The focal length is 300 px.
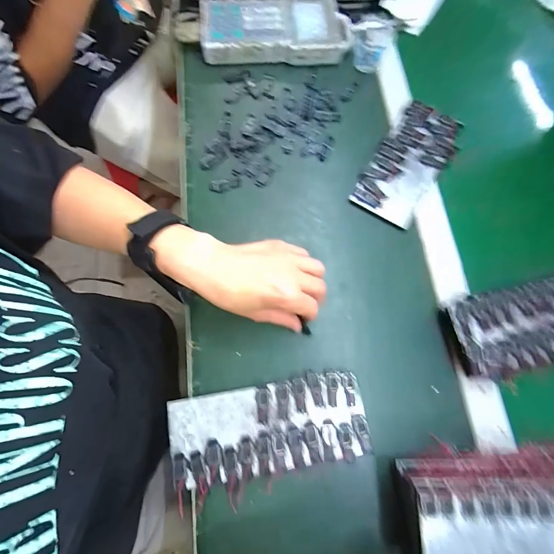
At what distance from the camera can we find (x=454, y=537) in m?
0.249

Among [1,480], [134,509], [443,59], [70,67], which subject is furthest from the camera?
[443,59]

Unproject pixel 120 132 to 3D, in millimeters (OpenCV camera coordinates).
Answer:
(-306, -282, 587)

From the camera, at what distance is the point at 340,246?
386 millimetres

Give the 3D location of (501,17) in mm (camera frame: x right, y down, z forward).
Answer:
(489, -566, 655)

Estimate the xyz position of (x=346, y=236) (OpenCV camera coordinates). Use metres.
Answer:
(0.090, -0.052, 0.387)

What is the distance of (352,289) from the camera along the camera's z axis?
1.225 ft

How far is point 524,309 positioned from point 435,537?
9.75 inches

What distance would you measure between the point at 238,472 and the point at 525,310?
1.163 feet

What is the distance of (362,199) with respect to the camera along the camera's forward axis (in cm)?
39.2

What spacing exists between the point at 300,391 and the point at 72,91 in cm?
69.6

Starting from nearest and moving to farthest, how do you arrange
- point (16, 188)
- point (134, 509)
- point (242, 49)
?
point (16, 188) → point (134, 509) → point (242, 49)

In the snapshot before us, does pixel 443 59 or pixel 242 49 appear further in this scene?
pixel 443 59

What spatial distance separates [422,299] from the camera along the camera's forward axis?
0.358 m

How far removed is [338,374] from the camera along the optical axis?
32.8 cm

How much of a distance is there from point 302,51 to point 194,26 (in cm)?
16.7

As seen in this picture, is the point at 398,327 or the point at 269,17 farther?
the point at 269,17

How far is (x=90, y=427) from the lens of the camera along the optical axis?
0.878ft

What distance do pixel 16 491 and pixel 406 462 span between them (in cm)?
32.1

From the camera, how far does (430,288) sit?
35.8cm

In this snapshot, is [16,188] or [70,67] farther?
[70,67]

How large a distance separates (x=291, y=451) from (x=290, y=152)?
1.204ft

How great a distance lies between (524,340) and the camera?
1.072ft
